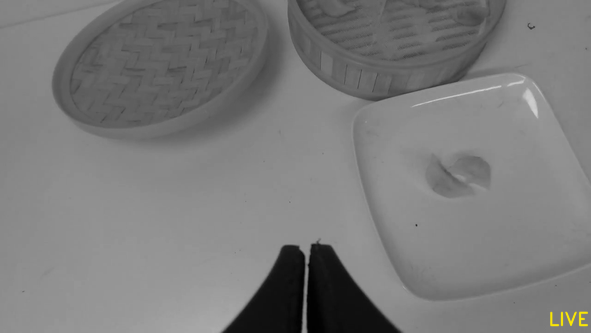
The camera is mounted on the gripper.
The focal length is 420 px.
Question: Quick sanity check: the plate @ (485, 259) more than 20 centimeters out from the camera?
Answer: Yep.

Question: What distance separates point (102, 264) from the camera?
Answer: ~44 centimeters.

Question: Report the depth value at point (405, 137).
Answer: ~49 centimeters.

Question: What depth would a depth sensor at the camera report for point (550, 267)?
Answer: ~43 centimeters.

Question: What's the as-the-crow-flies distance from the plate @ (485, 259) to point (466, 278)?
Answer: ~3 centimeters.

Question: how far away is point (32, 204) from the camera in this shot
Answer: ~47 centimeters.

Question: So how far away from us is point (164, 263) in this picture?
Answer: ~44 centimeters.

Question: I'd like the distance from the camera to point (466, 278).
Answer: ~43 centimeters.

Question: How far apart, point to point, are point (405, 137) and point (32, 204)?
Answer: ~43 centimeters.

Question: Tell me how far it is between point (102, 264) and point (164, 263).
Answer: ~7 centimeters.

